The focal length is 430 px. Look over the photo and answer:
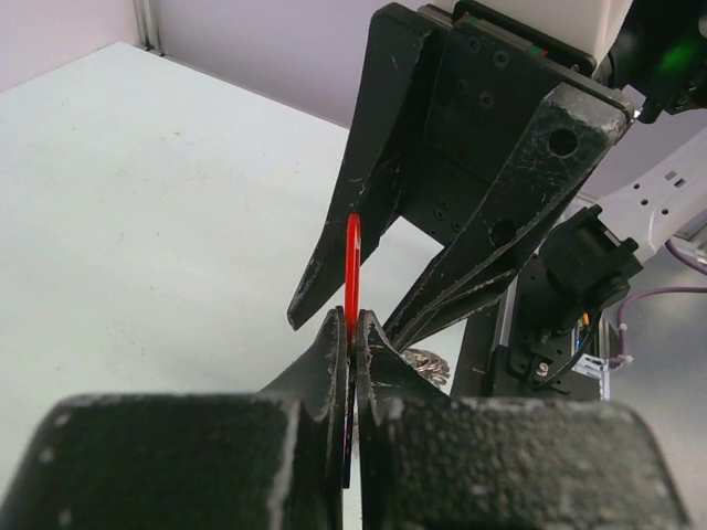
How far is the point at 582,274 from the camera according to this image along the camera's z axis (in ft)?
1.373

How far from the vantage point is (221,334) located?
1.408 ft

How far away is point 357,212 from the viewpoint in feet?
0.557

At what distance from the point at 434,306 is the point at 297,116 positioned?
63.4 cm

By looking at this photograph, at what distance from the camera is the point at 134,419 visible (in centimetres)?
3.4

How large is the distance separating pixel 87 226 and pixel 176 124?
234mm

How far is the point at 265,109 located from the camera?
0.717m

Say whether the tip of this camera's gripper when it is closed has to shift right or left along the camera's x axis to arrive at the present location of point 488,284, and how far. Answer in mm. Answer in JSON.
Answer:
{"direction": "right", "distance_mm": 57}

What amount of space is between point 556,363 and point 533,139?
1.341 feet

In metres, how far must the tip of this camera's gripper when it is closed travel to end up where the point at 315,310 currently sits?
0.045

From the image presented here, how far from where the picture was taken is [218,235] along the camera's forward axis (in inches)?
20.22

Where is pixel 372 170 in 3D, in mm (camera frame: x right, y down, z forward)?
(6, -37, 162)

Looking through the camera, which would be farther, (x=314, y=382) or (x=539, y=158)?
(x=539, y=158)

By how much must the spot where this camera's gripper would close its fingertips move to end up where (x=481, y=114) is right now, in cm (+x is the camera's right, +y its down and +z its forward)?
(4.6, -7.2, 0.3)

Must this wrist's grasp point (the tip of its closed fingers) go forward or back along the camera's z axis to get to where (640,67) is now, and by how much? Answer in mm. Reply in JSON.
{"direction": "forward", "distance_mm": 48}

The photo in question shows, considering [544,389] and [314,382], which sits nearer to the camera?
[314,382]

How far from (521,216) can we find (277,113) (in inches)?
25.85

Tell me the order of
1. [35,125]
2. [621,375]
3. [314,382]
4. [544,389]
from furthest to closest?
[35,125] → [621,375] → [544,389] → [314,382]

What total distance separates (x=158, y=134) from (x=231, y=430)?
2.233 ft

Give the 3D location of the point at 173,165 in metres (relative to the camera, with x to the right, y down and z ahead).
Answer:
(-0.248, -0.140, 0.581)

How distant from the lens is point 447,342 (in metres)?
0.483

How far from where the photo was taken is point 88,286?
434 millimetres

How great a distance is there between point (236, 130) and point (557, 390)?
564mm

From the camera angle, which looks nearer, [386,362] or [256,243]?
[386,362]

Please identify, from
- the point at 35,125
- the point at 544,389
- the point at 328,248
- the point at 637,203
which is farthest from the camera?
the point at 35,125

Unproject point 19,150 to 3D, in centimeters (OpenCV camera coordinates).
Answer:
(-42.6, -14.9, 53.9)

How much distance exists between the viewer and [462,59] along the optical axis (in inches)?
5.68
